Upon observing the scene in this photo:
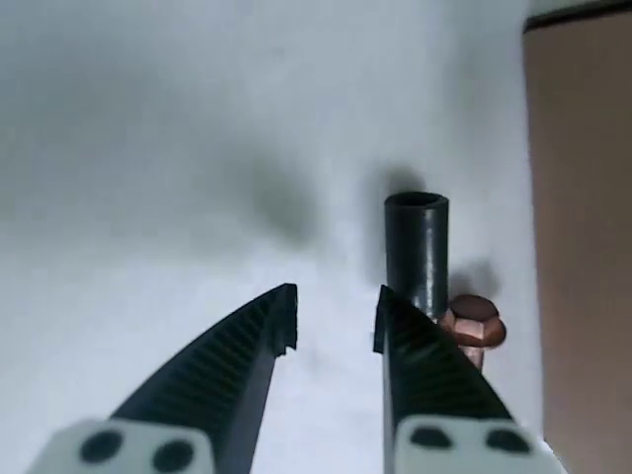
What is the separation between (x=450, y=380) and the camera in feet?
0.300

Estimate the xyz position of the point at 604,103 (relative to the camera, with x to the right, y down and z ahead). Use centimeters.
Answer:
(6.5, -3.1, 10.3)

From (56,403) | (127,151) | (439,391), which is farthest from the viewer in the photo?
(56,403)

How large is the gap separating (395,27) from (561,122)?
5.1cm

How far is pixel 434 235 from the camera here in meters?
0.120

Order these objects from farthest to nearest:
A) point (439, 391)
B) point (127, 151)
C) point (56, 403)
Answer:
1. point (56, 403)
2. point (127, 151)
3. point (439, 391)

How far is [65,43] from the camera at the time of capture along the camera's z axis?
11.2cm

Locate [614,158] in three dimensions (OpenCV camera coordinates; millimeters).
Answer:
(68, -18, 104)

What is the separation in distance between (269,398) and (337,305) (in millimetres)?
41

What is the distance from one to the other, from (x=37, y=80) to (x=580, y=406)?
184mm

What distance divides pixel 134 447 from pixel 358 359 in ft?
0.294

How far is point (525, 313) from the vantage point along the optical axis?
0.151m

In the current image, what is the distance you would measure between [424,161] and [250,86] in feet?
0.176

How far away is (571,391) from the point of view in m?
0.146

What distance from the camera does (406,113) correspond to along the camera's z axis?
0.414 ft

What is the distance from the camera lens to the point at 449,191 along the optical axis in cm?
13.5

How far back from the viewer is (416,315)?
0.115 meters

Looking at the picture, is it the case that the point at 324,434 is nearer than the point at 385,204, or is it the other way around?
the point at 385,204

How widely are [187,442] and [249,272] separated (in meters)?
0.067

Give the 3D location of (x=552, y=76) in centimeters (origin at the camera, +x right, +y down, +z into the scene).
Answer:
(6.0, -4.2, 11.7)

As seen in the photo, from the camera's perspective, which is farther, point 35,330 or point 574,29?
point 35,330

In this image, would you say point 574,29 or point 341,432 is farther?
point 341,432

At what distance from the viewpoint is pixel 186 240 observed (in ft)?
0.429
